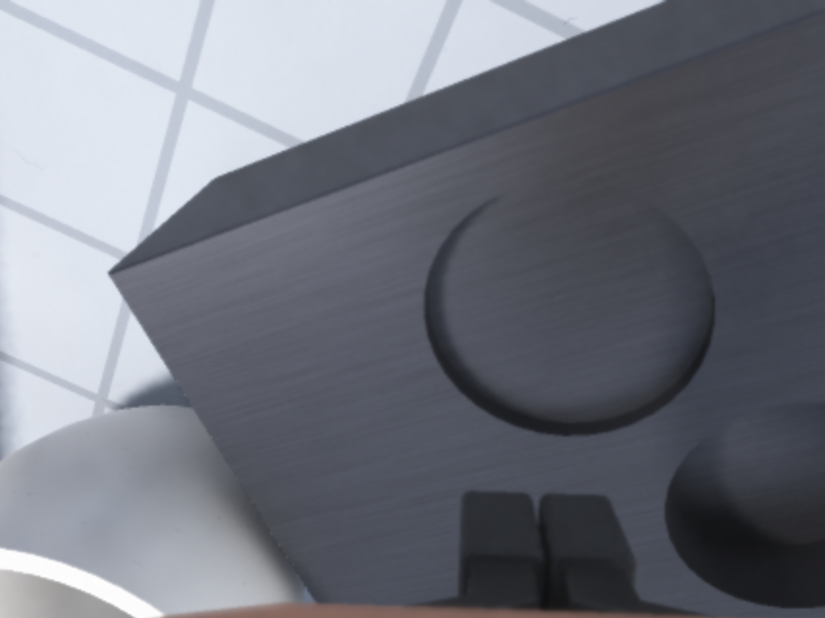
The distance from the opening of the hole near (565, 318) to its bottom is 0.4 cm.
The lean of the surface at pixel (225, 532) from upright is 6°.
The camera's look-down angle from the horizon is 60°.
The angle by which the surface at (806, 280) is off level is 0°.
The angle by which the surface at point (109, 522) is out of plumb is 2°.
